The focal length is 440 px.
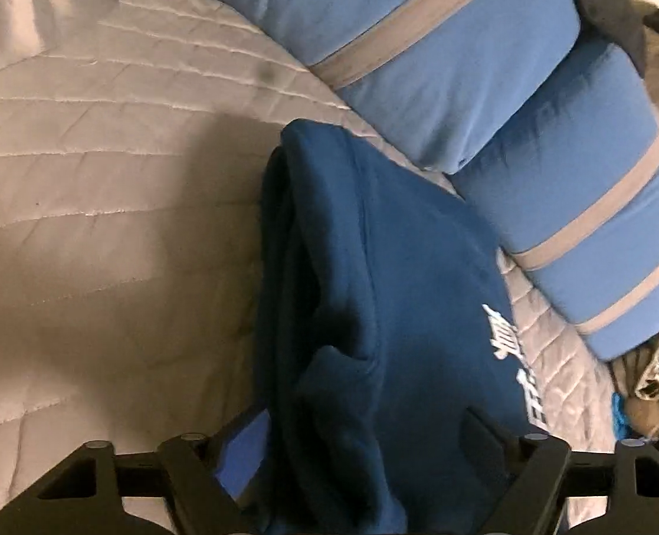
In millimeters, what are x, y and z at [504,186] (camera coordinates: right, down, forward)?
(226, -110, 538)

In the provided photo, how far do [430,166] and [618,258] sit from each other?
361 millimetres

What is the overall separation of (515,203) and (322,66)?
30.8cm

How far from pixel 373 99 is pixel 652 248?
1.711 feet

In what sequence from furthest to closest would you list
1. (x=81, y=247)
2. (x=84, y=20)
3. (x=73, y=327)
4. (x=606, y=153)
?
(x=606, y=153)
(x=84, y=20)
(x=81, y=247)
(x=73, y=327)

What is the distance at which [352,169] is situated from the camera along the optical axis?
272 mm

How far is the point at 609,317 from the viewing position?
2.199ft

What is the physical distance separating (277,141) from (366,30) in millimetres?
161

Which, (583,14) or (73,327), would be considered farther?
(583,14)

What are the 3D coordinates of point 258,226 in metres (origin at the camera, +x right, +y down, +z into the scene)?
(-0.047, -0.028, 0.290)

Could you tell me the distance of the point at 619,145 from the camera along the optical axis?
495 millimetres

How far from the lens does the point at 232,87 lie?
13.60 inches

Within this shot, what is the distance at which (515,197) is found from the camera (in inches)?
21.46

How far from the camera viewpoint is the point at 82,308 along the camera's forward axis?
17.9 cm

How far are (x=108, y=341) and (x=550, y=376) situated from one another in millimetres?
568

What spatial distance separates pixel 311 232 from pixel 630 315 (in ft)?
2.38

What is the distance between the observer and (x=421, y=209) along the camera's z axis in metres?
0.33

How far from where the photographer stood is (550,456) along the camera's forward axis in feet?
0.26

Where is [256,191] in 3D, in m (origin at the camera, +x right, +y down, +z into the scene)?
(-0.052, -0.054, 0.307)

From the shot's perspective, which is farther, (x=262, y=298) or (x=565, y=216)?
(x=565, y=216)

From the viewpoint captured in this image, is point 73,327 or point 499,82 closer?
point 73,327

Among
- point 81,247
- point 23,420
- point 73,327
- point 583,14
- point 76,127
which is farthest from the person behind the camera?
point 583,14

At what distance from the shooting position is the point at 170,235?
0.774 ft
